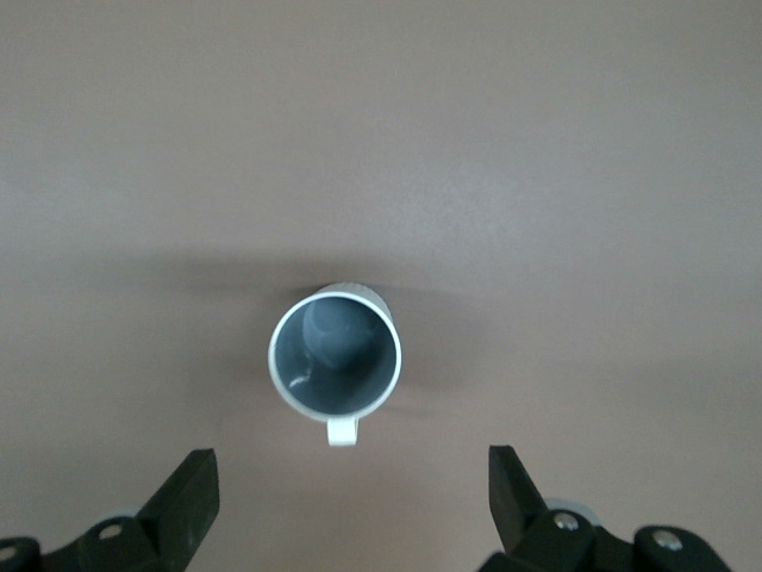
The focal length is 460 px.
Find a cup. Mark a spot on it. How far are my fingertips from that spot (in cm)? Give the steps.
Where the fingertips would meet: at (353, 455), depth: about 16.4 cm
Cup: at (335, 356), depth: about 37.7 cm
Forward = object depth - fingertip depth = 37.7 - 16.4 = 21.3 cm
Right of the fingertips: about -2.9 cm
Down from the fingertips: about -0.3 cm
Straight-line distance = sqrt(forward^2 + right^2 + down^2) = sqrt(21.3^2 + (-2.9)^2 + (-0.3)^2) = 21.5 cm
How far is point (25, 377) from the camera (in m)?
0.383
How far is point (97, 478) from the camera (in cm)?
39.3
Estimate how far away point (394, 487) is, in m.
0.393
